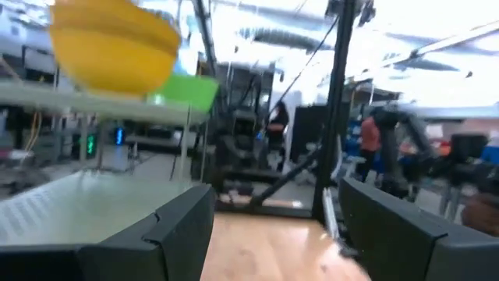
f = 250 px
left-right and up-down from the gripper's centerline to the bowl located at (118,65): 12.8 cm left; 4.4 cm up
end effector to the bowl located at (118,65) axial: 13.4 cm
